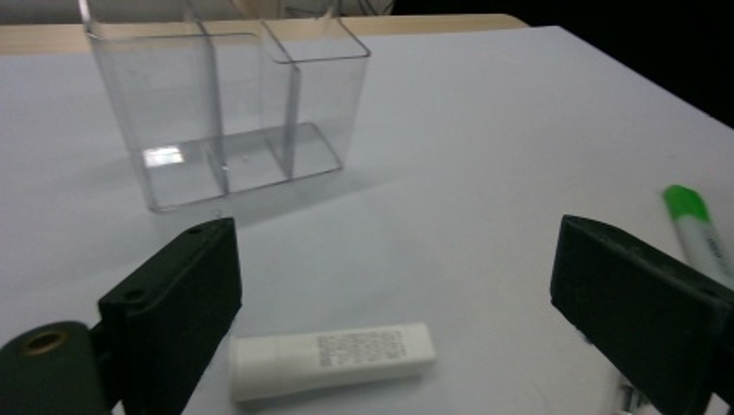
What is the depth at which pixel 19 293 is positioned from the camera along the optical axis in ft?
0.548

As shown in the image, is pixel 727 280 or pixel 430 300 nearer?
pixel 430 300

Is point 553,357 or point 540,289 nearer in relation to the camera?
point 553,357

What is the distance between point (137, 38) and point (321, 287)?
0.460 feet

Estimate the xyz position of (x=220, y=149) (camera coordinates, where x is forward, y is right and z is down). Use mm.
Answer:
(209, -81, -33)

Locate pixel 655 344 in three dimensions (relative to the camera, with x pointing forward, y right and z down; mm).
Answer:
(66, 51, 24)

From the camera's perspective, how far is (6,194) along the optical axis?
199 mm

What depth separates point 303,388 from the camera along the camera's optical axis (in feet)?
0.499

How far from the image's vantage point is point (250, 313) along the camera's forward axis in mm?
183

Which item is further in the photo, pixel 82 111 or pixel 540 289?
pixel 82 111

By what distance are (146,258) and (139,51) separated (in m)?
0.100

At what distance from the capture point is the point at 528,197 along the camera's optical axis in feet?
0.949

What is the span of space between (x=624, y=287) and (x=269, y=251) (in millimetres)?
172

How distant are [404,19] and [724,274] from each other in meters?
0.465

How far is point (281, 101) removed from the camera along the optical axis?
0.665ft

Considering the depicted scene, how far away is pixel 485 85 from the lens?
40.5 centimetres

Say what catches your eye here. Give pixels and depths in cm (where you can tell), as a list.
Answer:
- white tube [334,358]: 15.6 cm
- green highlighter [698,229]: 28.2 cm
- clear three-compartment organizer [225,111]

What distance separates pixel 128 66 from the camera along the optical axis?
0.158 metres
